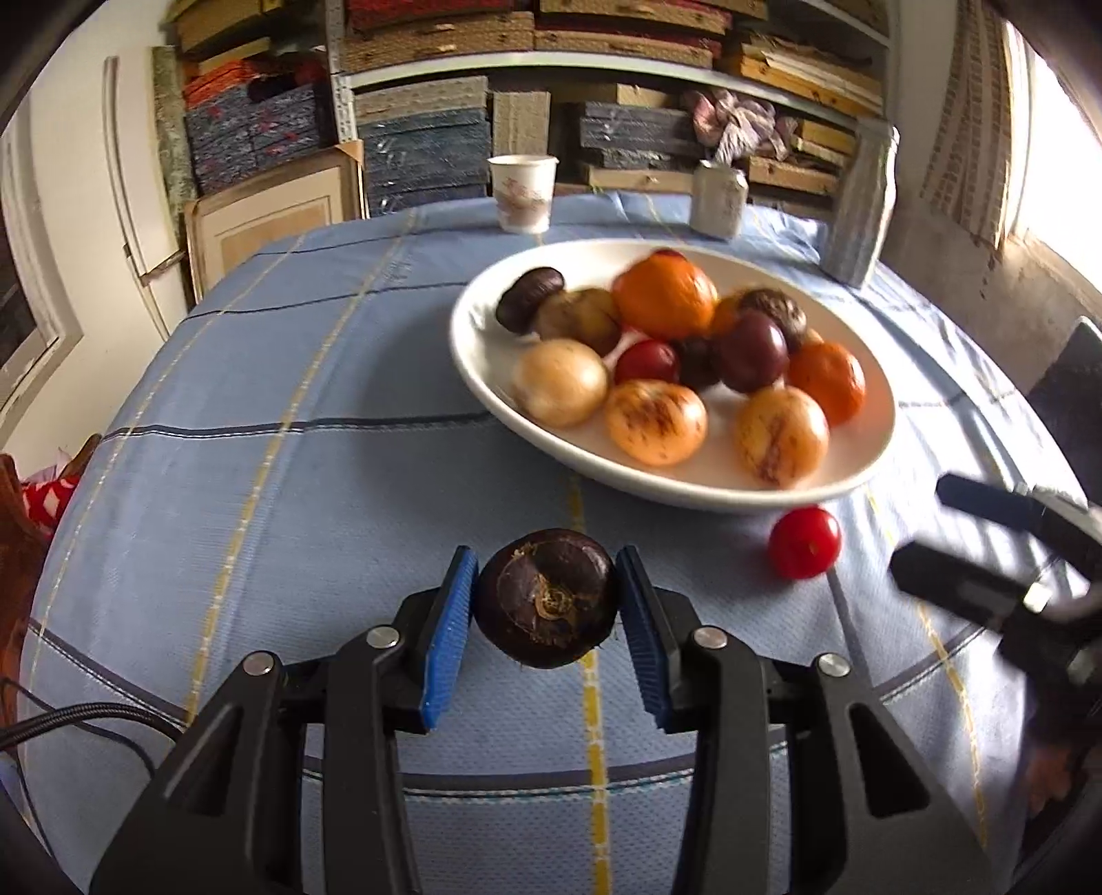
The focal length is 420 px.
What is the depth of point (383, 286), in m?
0.327
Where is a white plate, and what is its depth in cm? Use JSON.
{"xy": [717, 470], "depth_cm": 17.1}
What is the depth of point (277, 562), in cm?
15.2
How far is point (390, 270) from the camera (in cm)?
35.3
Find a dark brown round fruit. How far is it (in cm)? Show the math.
Location: (545, 595)
Edges: (489, 639), (608, 555)
Span in pixels = sqrt((608 - 489)^2 + (639 - 555)^2) = 146 px
Real span: about 3.9 cm
Depth = focal length * real span / span in pixels = 420 * 3.9 / 146 = 11.2 cm
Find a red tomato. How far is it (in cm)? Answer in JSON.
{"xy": [805, 542], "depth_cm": 13.1}
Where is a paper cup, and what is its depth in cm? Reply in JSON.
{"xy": [522, 178], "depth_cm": 36.6}
